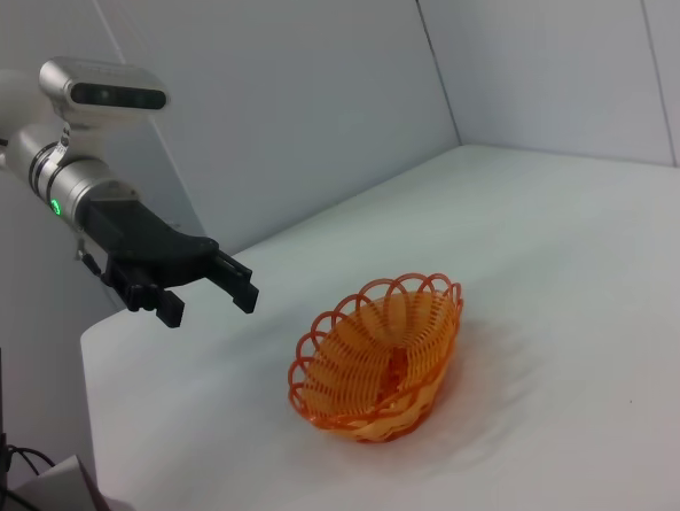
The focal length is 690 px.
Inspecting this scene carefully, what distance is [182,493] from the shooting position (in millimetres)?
549

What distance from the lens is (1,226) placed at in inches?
47.07

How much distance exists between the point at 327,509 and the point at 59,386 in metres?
0.973

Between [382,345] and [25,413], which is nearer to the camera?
[382,345]

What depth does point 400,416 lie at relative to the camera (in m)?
0.481

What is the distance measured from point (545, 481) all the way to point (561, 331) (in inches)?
6.26

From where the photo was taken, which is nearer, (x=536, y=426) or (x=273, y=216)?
(x=536, y=426)

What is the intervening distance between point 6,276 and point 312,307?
2.337 ft

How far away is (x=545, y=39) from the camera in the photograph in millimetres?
813

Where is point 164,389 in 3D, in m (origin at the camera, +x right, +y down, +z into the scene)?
(-0.181, 0.139, 0.722)

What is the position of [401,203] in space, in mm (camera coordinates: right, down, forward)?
(86, -72, 966)

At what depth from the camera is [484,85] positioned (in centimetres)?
97.6

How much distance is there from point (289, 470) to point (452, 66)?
2.302ft

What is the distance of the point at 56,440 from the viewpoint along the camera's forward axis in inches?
52.11

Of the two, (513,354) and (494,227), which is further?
(494,227)

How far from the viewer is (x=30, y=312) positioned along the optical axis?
125.1 centimetres

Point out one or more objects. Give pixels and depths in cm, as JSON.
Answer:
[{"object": "basket", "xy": [378, 362], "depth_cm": 59.7}]

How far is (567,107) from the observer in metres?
0.836
